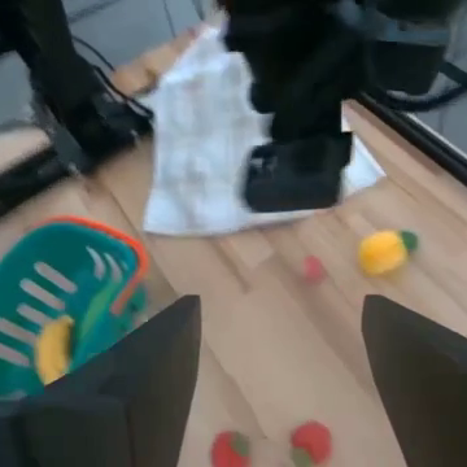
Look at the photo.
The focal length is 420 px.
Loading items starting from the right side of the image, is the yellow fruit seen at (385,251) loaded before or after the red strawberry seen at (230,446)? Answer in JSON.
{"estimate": "before"}
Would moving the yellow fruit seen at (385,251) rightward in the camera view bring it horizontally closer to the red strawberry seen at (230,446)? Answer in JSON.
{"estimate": "no"}
